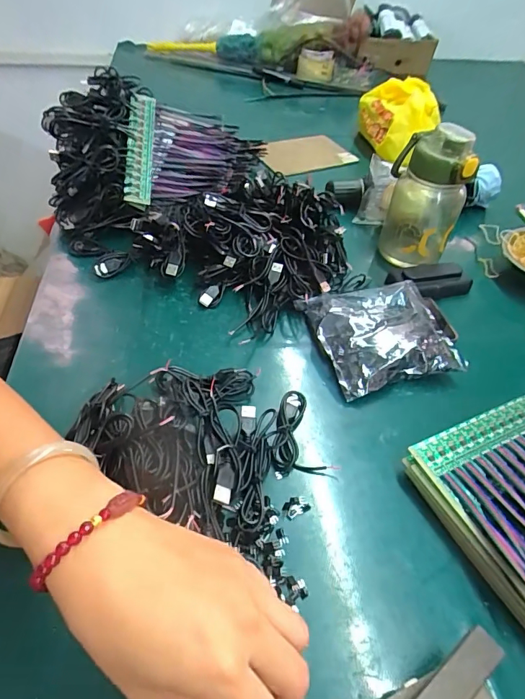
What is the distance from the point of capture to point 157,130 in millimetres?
599

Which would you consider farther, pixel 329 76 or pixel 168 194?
pixel 329 76

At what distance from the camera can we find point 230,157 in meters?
0.63

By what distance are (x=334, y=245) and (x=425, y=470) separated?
1.056ft

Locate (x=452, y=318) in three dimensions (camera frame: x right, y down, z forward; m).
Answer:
(0.227, -0.037, 0.521)

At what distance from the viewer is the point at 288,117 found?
3.443ft

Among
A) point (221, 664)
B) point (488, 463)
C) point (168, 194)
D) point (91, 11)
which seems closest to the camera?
point (221, 664)

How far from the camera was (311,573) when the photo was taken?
0.32 meters

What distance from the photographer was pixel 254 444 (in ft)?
1.19

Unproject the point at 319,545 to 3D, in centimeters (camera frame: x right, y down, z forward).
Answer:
(4.3, 15.1, 33.4)

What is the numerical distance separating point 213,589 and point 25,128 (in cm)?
134.0

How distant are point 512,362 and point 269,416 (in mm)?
298

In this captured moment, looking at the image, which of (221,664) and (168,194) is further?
(168,194)

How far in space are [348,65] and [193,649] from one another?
1.15 m

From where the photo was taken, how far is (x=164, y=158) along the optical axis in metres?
0.59

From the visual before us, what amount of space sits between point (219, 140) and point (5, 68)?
0.76 meters

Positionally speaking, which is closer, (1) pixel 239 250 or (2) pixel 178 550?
(2) pixel 178 550

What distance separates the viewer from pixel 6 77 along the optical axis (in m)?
1.05

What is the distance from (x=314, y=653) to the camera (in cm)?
28.8

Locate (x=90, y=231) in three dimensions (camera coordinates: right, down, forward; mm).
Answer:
(-221, -151, 559)

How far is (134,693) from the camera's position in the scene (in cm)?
19.1

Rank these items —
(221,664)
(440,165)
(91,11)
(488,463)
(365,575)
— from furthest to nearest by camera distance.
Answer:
1. (91,11)
2. (440,165)
3. (488,463)
4. (365,575)
5. (221,664)

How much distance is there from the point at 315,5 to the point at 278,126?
282 millimetres
